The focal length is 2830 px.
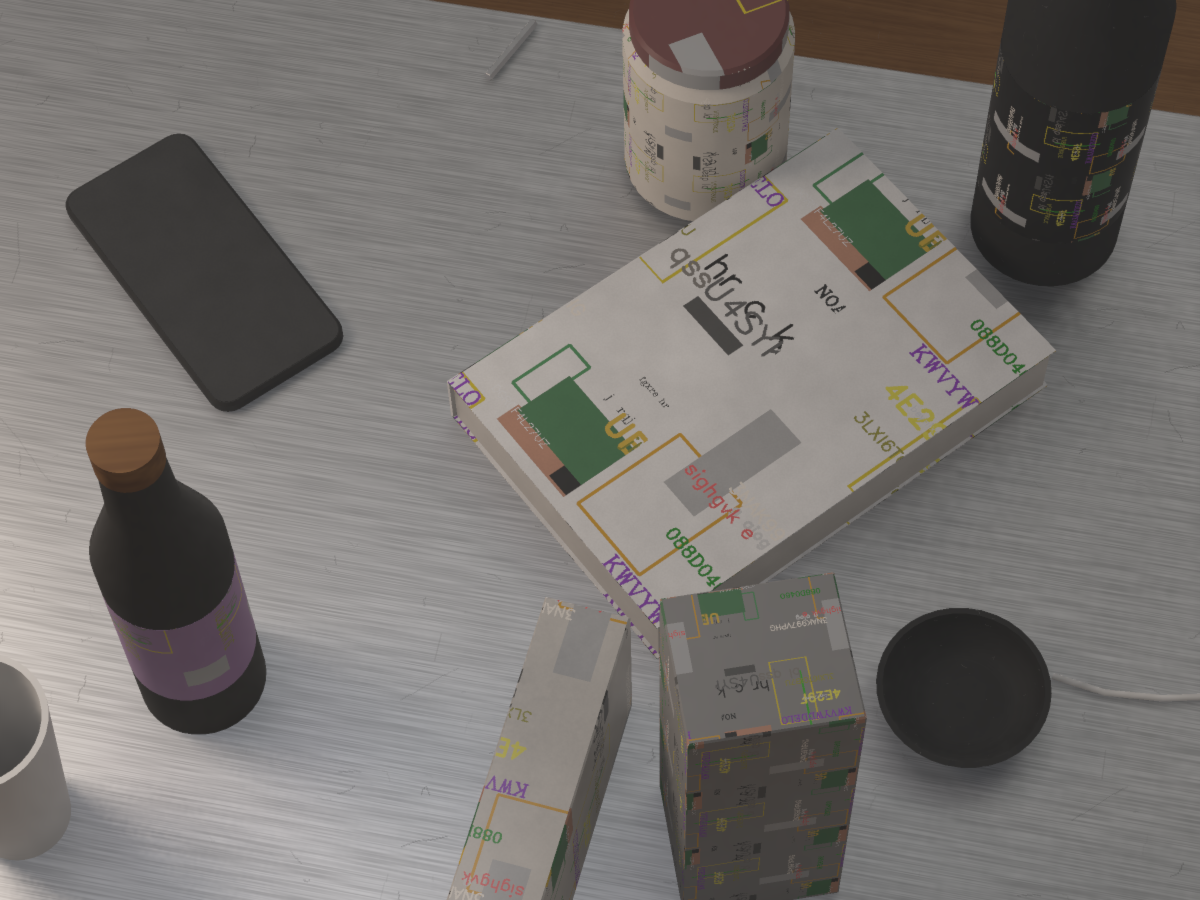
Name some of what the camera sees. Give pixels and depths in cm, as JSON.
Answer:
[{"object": "book", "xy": [749, 384], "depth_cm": 137.3}, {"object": "phone", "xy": [204, 272], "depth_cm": 144.1}]

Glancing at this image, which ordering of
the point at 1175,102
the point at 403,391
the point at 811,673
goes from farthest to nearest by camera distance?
the point at 1175,102 → the point at 403,391 → the point at 811,673

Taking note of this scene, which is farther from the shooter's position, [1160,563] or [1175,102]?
[1175,102]

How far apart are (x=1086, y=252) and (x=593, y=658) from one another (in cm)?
35.9

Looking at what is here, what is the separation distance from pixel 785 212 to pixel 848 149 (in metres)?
0.050

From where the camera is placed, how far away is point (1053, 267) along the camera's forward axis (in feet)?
4.665

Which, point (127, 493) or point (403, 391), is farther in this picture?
point (403, 391)

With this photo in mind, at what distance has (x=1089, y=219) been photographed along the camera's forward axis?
54.62 inches

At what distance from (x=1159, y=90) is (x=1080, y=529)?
1089mm

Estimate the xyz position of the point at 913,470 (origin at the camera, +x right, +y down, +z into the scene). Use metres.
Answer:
(0.153, 0.010, 1.380)

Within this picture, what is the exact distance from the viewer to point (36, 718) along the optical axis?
49.52 inches

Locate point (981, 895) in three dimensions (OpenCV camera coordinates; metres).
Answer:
(0.173, 0.202, 1.282)

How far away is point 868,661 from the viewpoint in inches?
52.70

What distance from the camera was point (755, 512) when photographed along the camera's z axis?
4.393 feet

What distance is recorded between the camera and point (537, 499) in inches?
53.85

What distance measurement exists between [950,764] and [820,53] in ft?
3.971

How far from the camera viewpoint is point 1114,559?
4.469ft

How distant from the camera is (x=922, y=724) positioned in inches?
51.88
